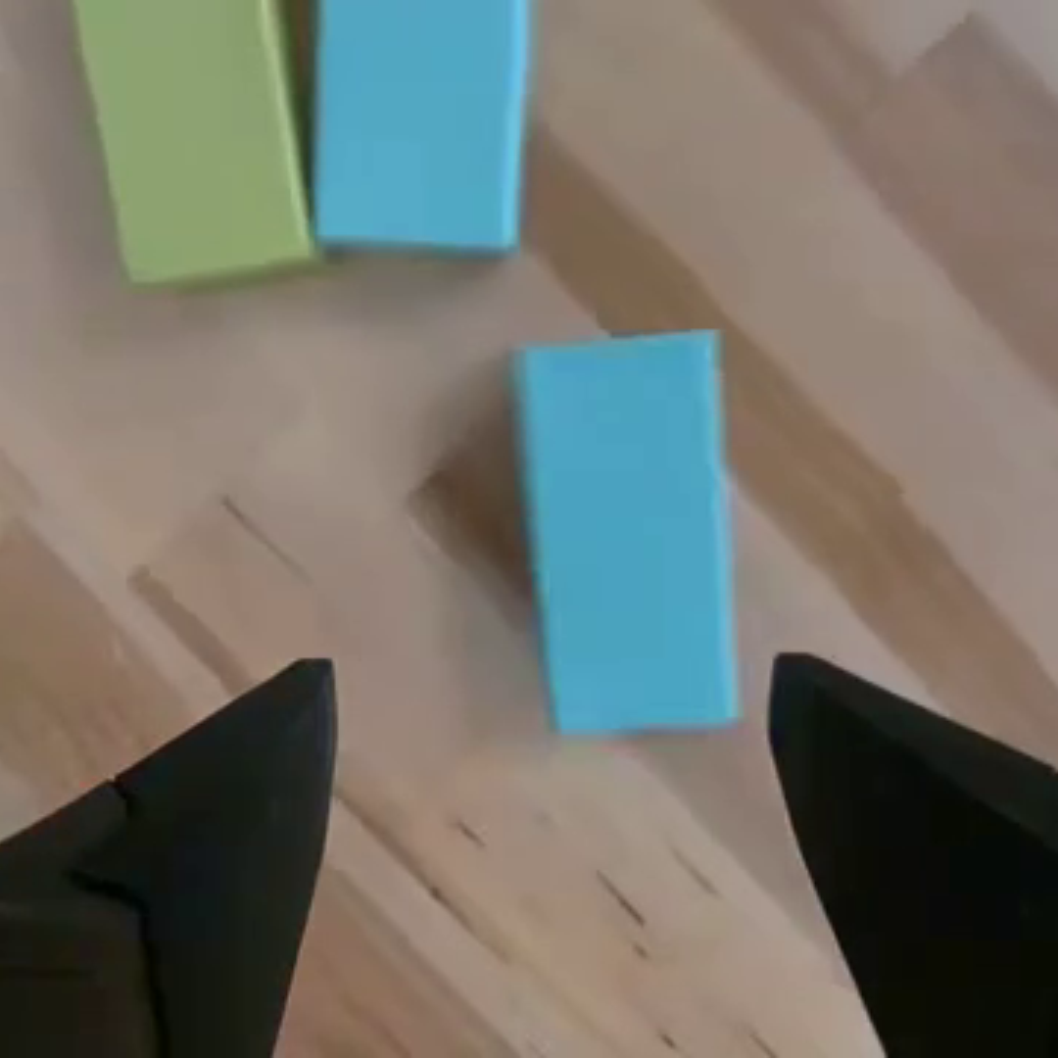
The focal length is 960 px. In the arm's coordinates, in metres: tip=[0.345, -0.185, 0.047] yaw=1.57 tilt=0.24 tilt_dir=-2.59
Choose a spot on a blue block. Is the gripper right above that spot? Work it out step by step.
Blue block: at (627, 530)
Going straight down, the gripper lands at: (575, 611)
Error right in the picture ≈ 0.008 m
Error up in the picture ≈ 0.013 m
Picture right, in the arm's axes = (cos(yaw), sin(yaw)) = (cos(1.57), sin(1.57)) = (0.001, 1.000)
Picture up, in the arm's axes = (-sin(yaw), cos(yaw)) = (-1.000, 0.001)
Move = error right × picture right + error up × picture up = 0.008 × (0.001, 1.000) + 0.013 × (-1.000, 0.001) = (-0.013, 0.008) m
Goal = tip + move = (0.345, -0.185) + (-0.013, 0.008) = (0.332, -0.177) m
Distance to move = √((-0.013)² + 0.008²) = 0.015 m
Lined up (within 0.02 m)? 0.015 < 0.02, so yes
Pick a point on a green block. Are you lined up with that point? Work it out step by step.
Green block: at (198, 133)
Going straight down, the gripper lands at: (575, 611)
Error right in the picture ≈ -0.056 m
Error up in the picture ≈ 0.071 m
Picture right, in the arm's axes = (cos(yaw), sin(yaw)) = (cos(1.57), sin(1.57)) = (0.001, 1.000)
Picture up, in the arm's axes = (-sin(yaw), cos(yaw)) = (-1.000, 0.001)
Move = error right × picture right + error up × picture up = -0.056 × (0.001, 1.000) + 0.071 × (-1.000, 0.001) = (-0.071, -0.056) m
Goal = tip + move = (0.345, -0.185) + (-0.071, -0.056) = (0.274, -0.241) m
Distance to move = √((-0.071)² + (-0.056)²) = 0.090 m
Lined up (within 0.02 m)? 0.090 ≥ 0.02, so no
